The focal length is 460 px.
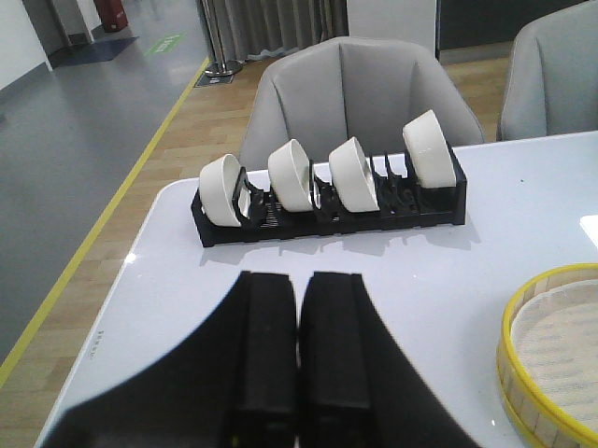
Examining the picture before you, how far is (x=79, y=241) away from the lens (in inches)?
84.41

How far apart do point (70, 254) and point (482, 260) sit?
1943 mm

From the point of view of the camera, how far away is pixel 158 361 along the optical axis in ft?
0.266

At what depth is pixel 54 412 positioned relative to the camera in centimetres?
51.1

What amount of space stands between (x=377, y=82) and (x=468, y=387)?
0.648 metres

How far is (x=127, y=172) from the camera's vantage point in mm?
2634

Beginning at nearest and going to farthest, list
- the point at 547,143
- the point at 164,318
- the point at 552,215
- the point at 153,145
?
the point at 164,318
the point at 552,215
the point at 547,143
the point at 153,145

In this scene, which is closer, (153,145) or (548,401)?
(548,401)

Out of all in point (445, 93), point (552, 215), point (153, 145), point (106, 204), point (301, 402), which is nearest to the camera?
point (301, 402)

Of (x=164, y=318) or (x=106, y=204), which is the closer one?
(x=164, y=318)

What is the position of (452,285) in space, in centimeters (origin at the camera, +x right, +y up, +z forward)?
(19.4, -10.4, 58.5)

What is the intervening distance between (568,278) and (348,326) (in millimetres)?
495

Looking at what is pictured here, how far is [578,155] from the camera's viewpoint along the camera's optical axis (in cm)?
77.9

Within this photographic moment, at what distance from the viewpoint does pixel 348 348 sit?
0.084m

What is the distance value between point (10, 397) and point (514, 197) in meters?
1.631

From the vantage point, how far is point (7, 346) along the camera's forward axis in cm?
166.8

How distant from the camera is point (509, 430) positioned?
428 millimetres

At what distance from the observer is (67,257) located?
2.057 metres

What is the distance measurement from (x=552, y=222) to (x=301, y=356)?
66.9 centimetres

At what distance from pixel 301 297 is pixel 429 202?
240mm

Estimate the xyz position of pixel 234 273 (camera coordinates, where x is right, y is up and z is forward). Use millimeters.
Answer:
(-95, -101, 661)

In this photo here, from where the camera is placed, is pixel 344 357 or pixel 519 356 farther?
pixel 519 356

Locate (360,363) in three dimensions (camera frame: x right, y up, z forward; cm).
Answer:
(1.1, -2.8, 8.0)
